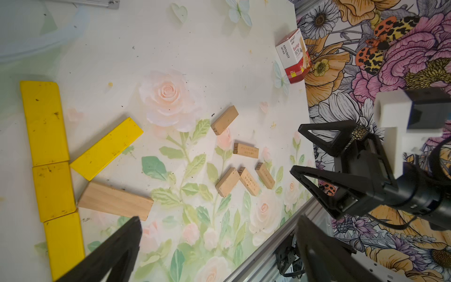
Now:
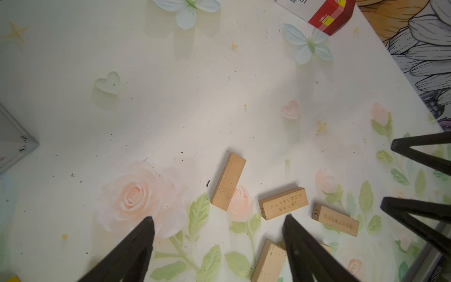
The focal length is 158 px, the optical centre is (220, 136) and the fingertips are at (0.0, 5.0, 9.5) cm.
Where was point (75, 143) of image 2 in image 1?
[143, 29]
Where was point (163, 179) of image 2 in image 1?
[189, 94]
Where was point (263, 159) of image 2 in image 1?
[244, 121]
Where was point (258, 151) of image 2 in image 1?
[243, 116]
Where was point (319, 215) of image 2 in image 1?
[260, 167]
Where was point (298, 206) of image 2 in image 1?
[253, 156]
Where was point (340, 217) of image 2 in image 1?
[268, 174]
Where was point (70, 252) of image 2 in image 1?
[110, 97]
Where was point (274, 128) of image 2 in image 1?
[254, 109]
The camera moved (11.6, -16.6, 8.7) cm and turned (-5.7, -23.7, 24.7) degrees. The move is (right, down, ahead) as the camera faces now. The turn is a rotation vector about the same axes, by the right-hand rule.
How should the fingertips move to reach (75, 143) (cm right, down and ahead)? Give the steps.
Match in image 1: (143, 29)
Lens distortion: small
With the camera's turn undone = (143, 29) rotated by (5.7, 23.7, -24.7) degrees = (174, 50)
Parallax in x = 174 − 75 = 99 px
Pixels from centre = 174 − 220 = -46 px
Depth = (focal length × move right − pixels from centre × move ahead) / parallax = (158 × 11.6 − (-46) × 8.7) / 99 = (1832.8 − (-400.2)) / 99 = 2233 / 99 = 22.6 cm
Right of the camera = (x − centre x) × depth / focal length = (75 − 220) × 22.6 / 158 = -20.7 cm
Down from the camera = (y − centre y) × depth / focal length = (143 − 136) × 22.6 / 158 = 1.0 cm
Offset = (right, down, depth) − fingertips = (-20.7, 1.0, 22.6) − (0.0, 5.0, 9.5) = (-20.7, -4.0, 13.1) cm
Is that point where the fingertips would close? no
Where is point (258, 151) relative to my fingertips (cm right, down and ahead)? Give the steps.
Match in image 1: (243, 116)
Lens distortion: small
With the camera's turn undone = (243, 116) rotated by (5.7, 23.7, -24.7) degrees = (301, 71)
Parallax in y = 71 − 151 = -80 px
Pixels from centre = 71 − 136 = -65 px
Depth = (focal length × move down − pixels from centre × move ahead) / parallax = (158 × (-16.6) − (-65) × 8.7) / (-80) = (-2622.8 − (-565.5)) / (-80) = -2057.3 / (-80) = 25.7 cm
Right of the camera = (x − centre x) × depth / focal length = (258 − 220) × 25.7 / 158 = 6.2 cm
Down from the camera = (y − centre y) × depth / focal length = (151 − 136) × 25.7 / 158 = 2.4 cm
Offset = (right, down, depth) − fingertips = (6.2, 2.4, 25.7) − (0.0, 5.0, 9.5) = (6.2, -2.6, 16.2) cm
Is that point where the fingertips would close? no
